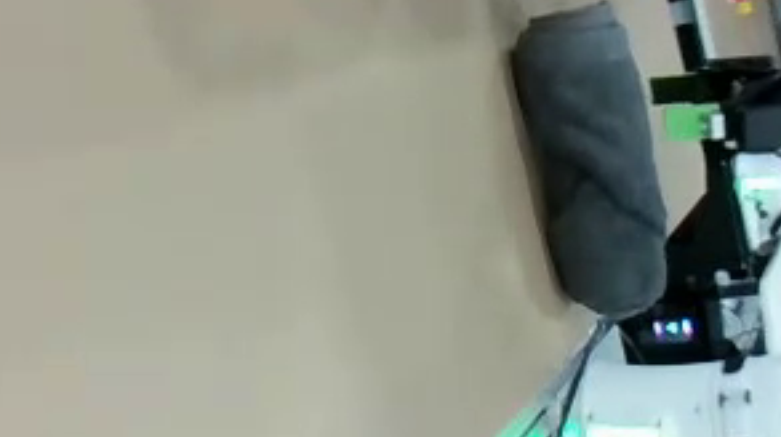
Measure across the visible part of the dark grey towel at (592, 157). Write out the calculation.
Real span ≈ 20.9 cm
Edge pixels: (562, 12), (625, 317)
Span in the image = √((625 − 562)² + (317 − 12)²) = 311 px
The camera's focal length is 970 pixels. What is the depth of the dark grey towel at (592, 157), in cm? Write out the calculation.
Distance = focal length × real span ÷ span in the image = 970 × 20.9 ÷ 311 = 65.2 cm
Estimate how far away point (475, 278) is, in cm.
54.6
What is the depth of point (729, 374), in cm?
95.9
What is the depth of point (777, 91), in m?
0.60
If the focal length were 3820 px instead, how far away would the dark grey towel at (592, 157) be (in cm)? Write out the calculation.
Distance = focal length × real span ÷ span in the image = 3820 × 20.9 ÷ 311 = 256.7 cm
